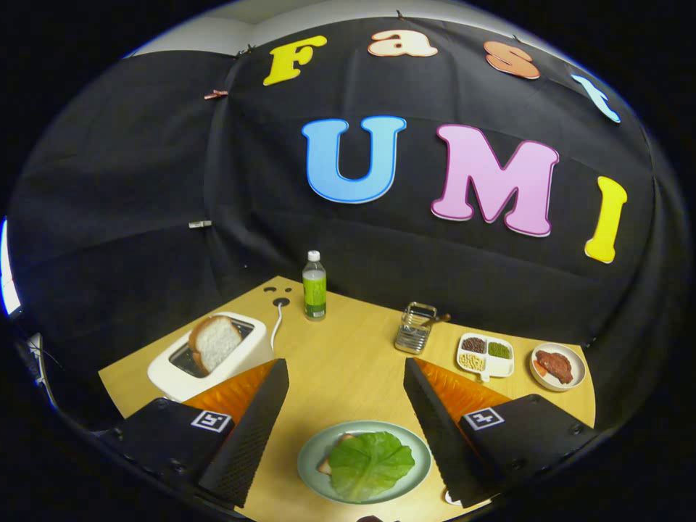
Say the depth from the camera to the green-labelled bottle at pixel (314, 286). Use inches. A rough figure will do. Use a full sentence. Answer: From where the picture was taken, the green-labelled bottle at pixel (314, 286) is about 23 in away.
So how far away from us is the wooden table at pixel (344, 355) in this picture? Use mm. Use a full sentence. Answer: The wooden table at pixel (344, 355) has a depth from the camera of 500 mm.
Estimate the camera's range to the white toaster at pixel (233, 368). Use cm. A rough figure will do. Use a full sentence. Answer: The z-distance from the camera to the white toaster at pixel (233, 368) is 25 cm.
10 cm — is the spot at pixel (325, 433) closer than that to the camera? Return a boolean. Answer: False
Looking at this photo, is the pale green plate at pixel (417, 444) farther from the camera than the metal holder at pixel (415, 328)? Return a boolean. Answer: False
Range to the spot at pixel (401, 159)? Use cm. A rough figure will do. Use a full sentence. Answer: Relative to the camera, the spot at pixel (401, 159) sits at a depth of 58 cm.
